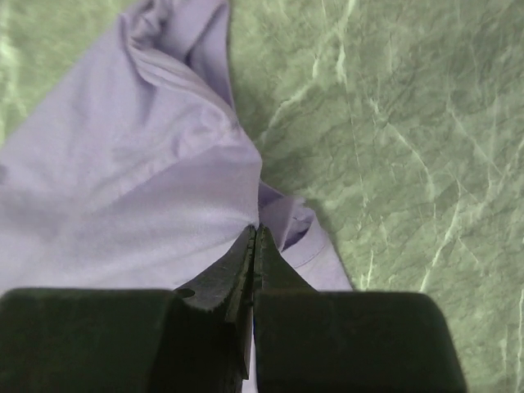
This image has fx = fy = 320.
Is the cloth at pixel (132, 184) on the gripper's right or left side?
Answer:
Left.
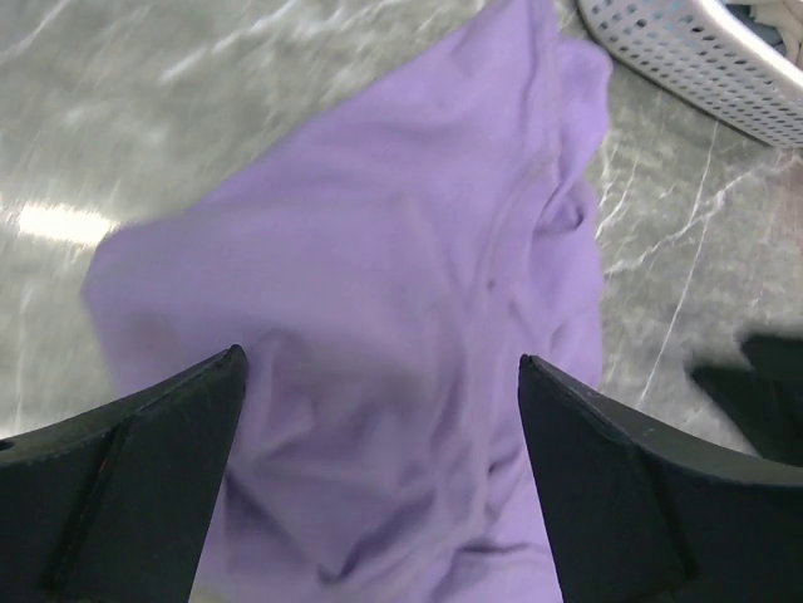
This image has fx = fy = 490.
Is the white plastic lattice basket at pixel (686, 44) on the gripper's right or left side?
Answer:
Right.
